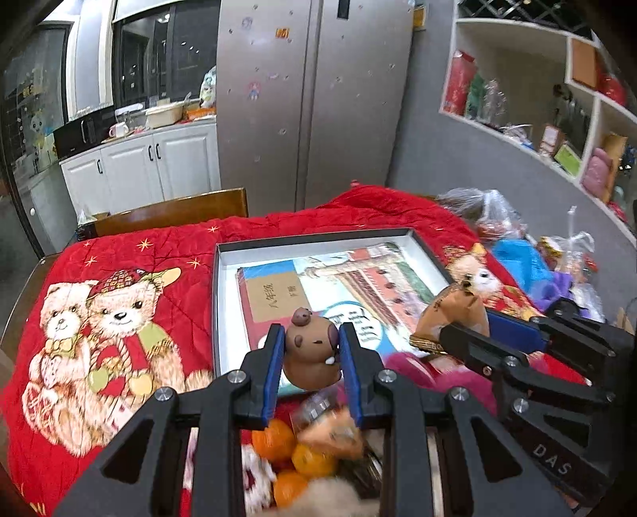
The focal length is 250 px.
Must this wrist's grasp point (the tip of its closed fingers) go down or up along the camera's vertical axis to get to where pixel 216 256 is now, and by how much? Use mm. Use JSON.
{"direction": "up", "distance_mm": 47}

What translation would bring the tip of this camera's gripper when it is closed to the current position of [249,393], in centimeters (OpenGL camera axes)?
(-2.2, -0.9, 5.6)

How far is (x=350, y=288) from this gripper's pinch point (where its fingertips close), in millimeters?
198

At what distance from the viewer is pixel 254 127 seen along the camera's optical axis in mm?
958

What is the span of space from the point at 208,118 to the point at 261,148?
1.865ft

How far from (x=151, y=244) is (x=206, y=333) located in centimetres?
22.3

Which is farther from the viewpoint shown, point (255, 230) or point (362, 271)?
point (255, 230)

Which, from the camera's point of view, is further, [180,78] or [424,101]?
[180,78]

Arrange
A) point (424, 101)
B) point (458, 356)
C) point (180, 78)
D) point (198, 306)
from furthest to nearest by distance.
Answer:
1. point (180, 78)
2. point (424, 101)
3. point (198, 306)
4. point (458, 356)

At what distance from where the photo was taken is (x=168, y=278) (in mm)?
311

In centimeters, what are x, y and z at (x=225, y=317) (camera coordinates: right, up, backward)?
(-10.2, -6.0, -26.9)

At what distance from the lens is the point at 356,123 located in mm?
1035

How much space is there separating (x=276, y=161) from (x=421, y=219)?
33.62 inches

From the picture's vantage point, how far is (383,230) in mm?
377

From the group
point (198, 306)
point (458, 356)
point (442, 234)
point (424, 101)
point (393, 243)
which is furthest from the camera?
point (424, 101)

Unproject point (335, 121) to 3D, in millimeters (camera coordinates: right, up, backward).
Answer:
(107, 688, -1010)

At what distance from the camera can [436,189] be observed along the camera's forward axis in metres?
0.985

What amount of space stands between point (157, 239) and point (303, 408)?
1.213 feet

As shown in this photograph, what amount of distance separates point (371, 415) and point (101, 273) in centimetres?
43.9

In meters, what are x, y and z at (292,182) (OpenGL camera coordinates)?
(-0.100, 0.429, -1.203)

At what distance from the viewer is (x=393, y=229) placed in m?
0.380

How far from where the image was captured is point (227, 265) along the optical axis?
32.7cm

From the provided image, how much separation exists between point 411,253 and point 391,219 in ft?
0.381

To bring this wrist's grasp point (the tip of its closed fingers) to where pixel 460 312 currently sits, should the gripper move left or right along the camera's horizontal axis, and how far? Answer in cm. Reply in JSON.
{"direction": "right", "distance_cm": 7.9}

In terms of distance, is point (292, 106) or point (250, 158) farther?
point (250, 158)

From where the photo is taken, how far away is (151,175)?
1291 millimetres

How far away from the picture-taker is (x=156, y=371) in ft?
0.691
